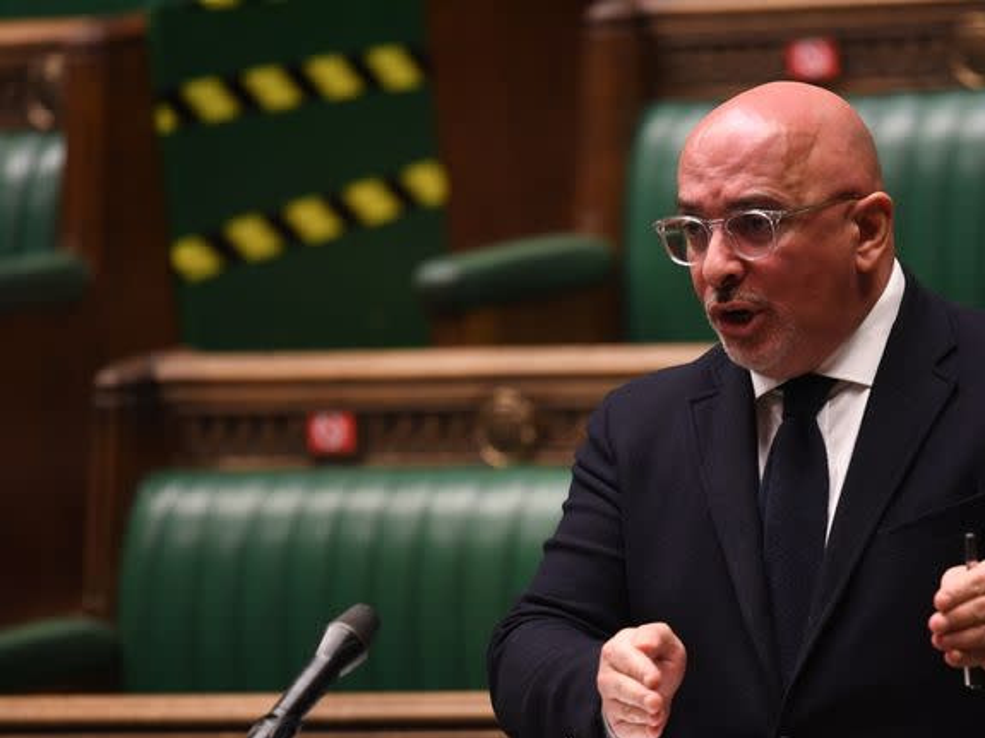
measured depth of the microphone - 2.63 metres
camera-to-eyeglasses distance - 2.95 metres
the spot at pixel x=860, y=699 camera depth - 2.93 metres
